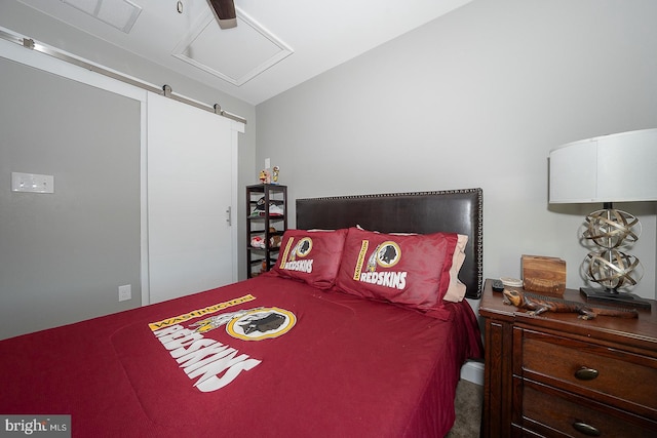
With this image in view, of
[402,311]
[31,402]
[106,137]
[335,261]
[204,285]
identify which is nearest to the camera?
[31,402]

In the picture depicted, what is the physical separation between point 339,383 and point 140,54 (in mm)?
3119

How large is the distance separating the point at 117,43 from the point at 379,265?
2.92 metres

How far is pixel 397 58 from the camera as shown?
1900 millimetres

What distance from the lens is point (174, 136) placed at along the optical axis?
241cm

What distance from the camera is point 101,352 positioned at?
87 cm

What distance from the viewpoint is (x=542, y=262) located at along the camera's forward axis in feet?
3.94

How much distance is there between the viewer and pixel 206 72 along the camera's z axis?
7.95ft

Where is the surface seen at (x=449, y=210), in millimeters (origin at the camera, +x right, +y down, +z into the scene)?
(799, -54, 1537)

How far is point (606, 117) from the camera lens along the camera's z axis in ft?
3.95

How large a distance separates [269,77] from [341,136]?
3.53ft

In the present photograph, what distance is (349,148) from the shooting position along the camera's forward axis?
87.0 inches

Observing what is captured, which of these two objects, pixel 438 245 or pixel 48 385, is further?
pixel 438 245

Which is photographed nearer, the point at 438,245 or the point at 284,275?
the point at 438,245

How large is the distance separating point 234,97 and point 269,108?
45 centimetres

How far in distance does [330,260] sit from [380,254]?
15.1 inches

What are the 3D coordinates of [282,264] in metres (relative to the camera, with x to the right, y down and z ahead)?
(-0.36, 0.36, 1.85)

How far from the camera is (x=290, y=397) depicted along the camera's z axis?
0.66 metres

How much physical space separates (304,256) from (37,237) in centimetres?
202

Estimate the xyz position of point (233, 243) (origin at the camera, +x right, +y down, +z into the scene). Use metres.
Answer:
(-1.22, 0.32, 2.98)

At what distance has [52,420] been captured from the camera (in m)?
0.59

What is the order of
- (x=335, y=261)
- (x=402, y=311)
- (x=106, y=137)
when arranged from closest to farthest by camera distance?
(x=402, y=311), (x=335, y=261), (x=106, y=137)

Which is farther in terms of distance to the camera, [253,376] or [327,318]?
[327,318]
